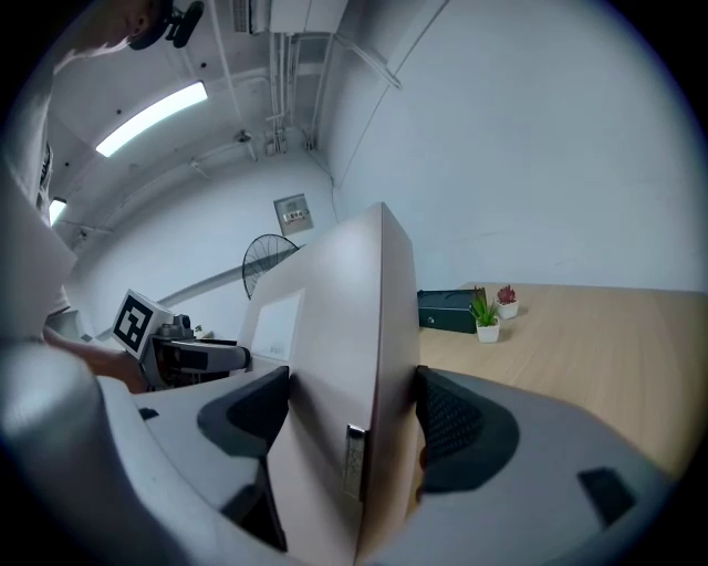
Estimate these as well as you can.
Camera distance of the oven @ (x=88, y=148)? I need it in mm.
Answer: no oven in view
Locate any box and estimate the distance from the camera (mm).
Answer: (x=344, y=377), 72 millimeters
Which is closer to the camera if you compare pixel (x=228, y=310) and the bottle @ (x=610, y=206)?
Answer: no bottle visible
